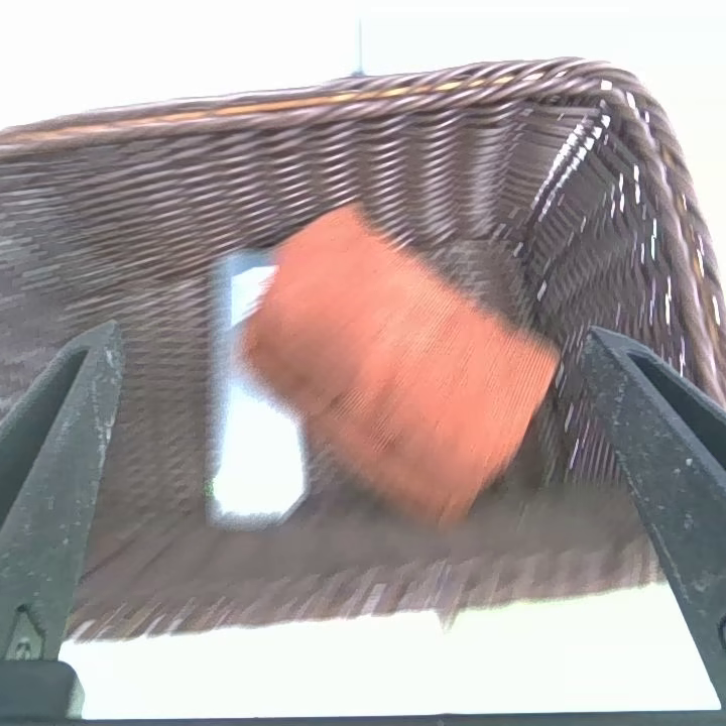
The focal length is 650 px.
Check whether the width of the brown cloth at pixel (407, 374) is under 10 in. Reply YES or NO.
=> YES.
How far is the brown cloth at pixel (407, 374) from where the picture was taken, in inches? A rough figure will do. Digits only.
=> 10
